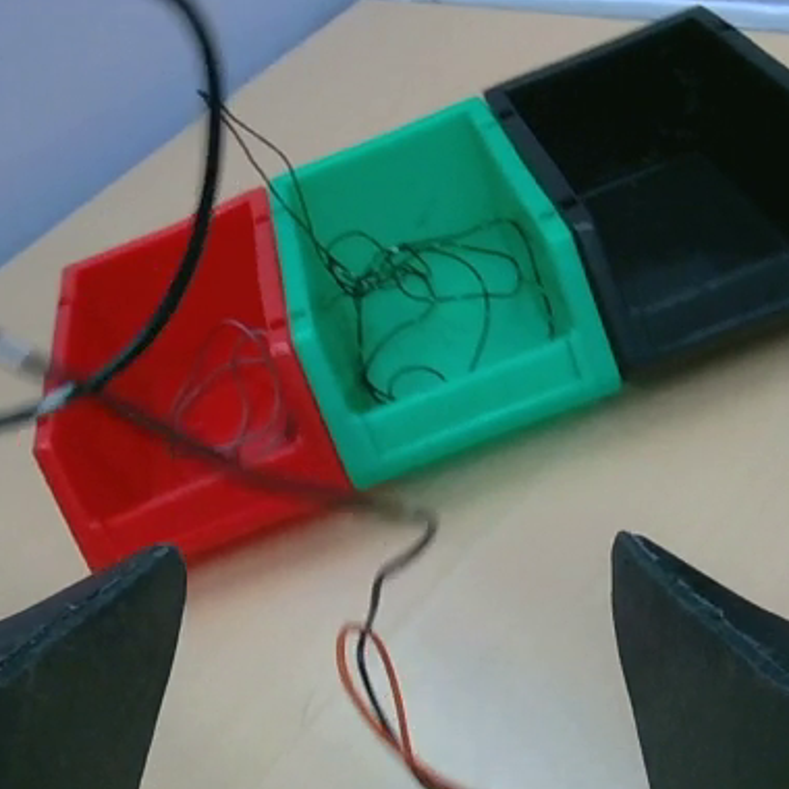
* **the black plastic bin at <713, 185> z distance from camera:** 43.7 cm
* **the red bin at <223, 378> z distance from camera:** 45.8 cm
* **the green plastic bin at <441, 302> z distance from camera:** 44.4 cm
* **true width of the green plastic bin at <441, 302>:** 12.0 cm
